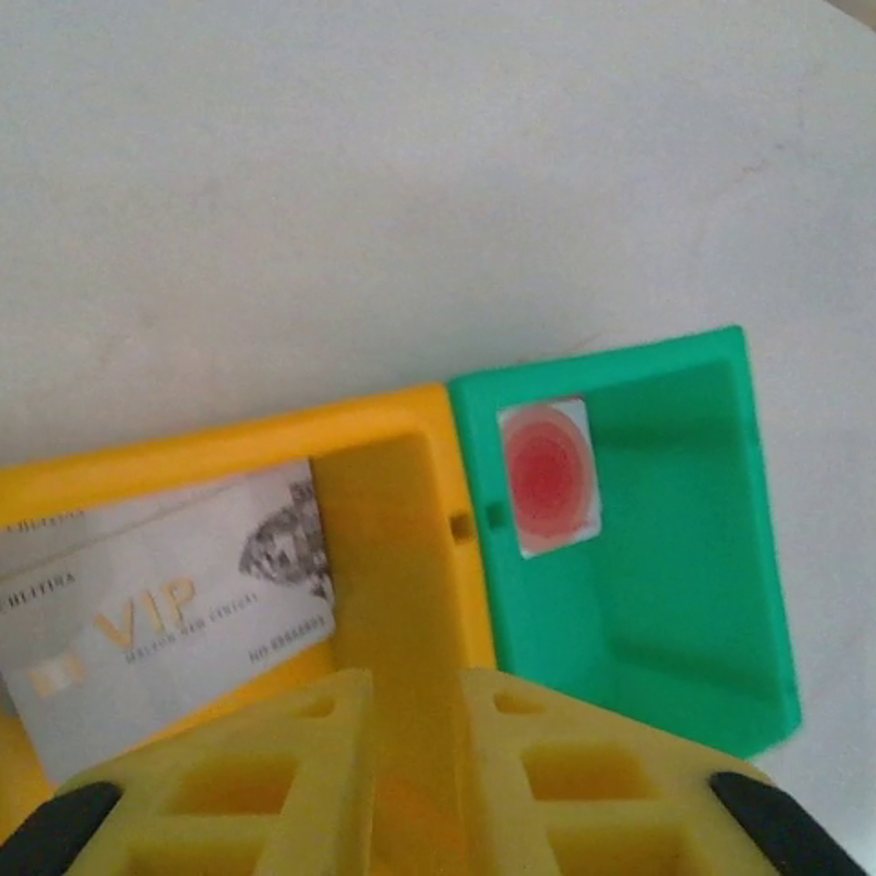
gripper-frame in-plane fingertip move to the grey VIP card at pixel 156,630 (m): left: 0.07, down: 0.06
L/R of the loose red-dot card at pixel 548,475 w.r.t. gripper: right
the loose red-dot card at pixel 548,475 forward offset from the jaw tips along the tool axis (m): 0.17
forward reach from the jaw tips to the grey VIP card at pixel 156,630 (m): 0.08
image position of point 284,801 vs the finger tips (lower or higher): lower
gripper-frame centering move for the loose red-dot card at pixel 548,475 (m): right: 0.05, down: 0.06
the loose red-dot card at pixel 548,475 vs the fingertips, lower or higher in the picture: higher
